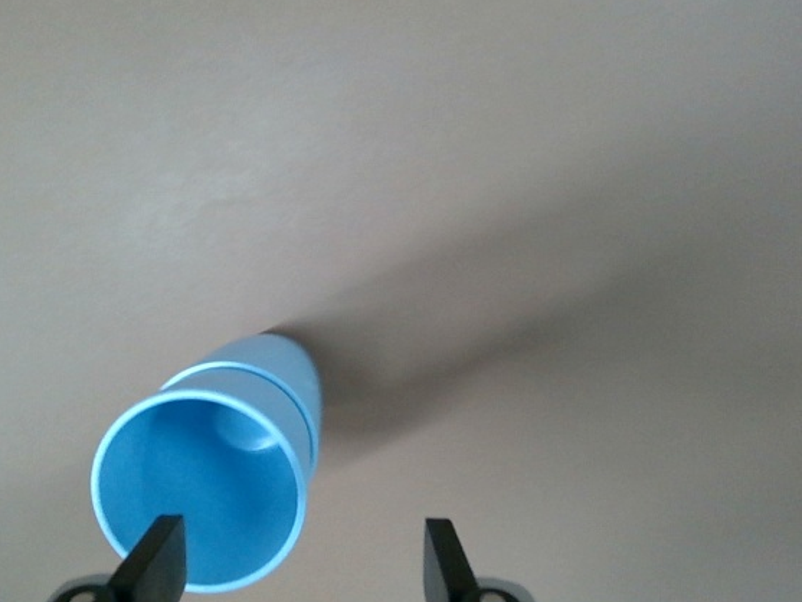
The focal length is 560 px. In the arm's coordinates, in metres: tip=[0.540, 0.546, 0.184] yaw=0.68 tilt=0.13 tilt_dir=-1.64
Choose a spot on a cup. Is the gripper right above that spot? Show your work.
Cup: at (218, 450)
Where the gripper would land: (350, 373)
Gap right in the image ≈ -0.070 m
Gap up in the image ≈ -0.029 m
Image right, in the arm's axes = (cos(yaw), sin(yaw)) = (cos(0.68), sin(0.68)) = (0.778, 0.629)
Image up, in the arm's axes = (-sin(yaw), cos(yaw)) = (-0.629, 0.778)
Move = gap right * image right + gap up * image up = -0.070 * (0.778, 0.629) + (-0.029) * (-0.629, 0.778) = (-0.036, -0.067) m
New position = tip + move = (0.540, 0.546) + (-0.036, -0.067) = (0.504, 0.479) m
Distance to move = sqrt((-0.036)^2 + (-0.067)^2) = 0.076 m
Lined up (within 0.02 m)? 0.076 >= 0.02, so no
